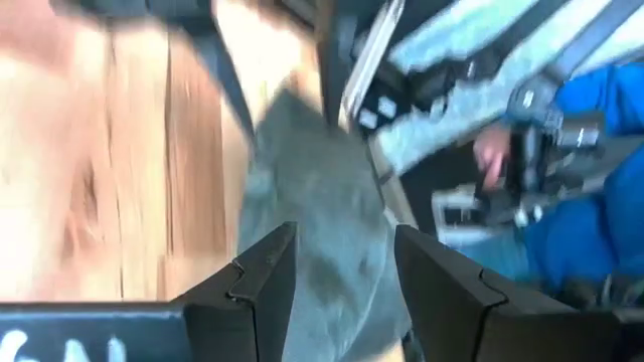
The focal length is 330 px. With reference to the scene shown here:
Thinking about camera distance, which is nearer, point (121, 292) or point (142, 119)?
point (121, 292)

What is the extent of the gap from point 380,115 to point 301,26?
0.25m

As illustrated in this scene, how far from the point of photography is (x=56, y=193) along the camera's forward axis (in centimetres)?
15.5

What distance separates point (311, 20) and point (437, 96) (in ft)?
1.00

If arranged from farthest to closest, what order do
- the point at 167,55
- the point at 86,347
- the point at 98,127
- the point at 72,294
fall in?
1. the point at 167,55
2. the point at 98,127
3. the point at 72,294
4. the point at 86,347

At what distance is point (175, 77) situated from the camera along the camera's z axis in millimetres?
234

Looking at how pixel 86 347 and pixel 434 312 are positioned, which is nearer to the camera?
pixel 86 347

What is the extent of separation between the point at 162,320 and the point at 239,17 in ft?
1.14

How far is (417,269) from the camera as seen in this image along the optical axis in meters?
0.09

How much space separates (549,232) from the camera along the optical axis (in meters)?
0.68

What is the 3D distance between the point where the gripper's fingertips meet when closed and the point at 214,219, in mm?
133

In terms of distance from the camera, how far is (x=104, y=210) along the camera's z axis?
0.547ft

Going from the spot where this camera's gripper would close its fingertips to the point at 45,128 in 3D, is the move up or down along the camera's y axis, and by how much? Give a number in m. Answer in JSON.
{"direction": "up", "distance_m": 0.047}

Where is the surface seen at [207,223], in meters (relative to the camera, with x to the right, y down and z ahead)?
(-0.075, 0.026, 0.209)

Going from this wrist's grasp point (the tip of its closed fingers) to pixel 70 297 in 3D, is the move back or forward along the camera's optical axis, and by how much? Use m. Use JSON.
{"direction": "forward", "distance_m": 0.034}

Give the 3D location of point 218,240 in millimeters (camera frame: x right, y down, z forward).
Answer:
(-68, 37, 210)

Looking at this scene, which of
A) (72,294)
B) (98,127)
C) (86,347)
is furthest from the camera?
(98,127)

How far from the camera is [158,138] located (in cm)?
20.6

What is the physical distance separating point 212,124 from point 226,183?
48 millimetres

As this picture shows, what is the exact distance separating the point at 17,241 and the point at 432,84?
23.80 inches

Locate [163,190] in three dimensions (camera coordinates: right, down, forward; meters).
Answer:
(-0.097, 0.004, 0.195)

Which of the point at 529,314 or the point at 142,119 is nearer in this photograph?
the point at 529,314

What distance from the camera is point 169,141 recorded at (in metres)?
0.21

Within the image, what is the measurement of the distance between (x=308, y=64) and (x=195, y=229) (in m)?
0.26

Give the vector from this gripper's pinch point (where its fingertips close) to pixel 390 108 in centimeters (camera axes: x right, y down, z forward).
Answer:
(11.3, -15.9, 49.2)

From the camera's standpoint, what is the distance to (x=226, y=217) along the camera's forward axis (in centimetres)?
22.1

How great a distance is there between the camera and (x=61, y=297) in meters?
0.14
